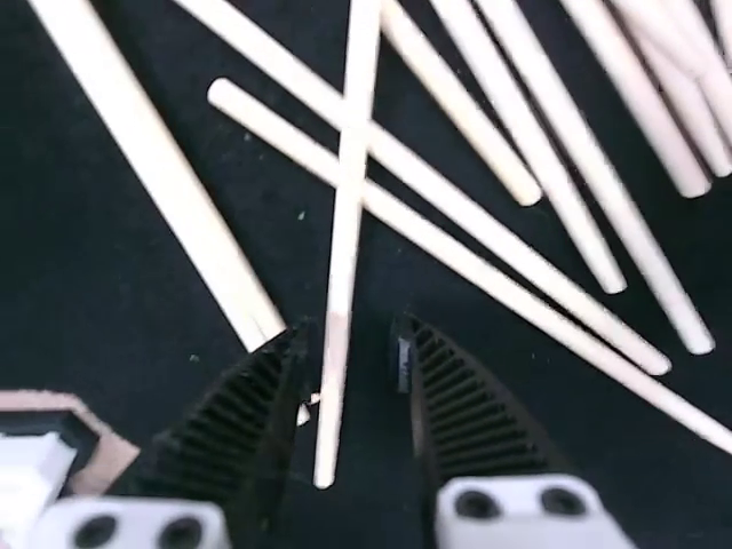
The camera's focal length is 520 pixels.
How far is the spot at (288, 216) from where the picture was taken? 12.9 centimetres.
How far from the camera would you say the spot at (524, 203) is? 12.7 centimetres.
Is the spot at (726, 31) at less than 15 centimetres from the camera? Yes.
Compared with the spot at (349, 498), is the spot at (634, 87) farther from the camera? No.
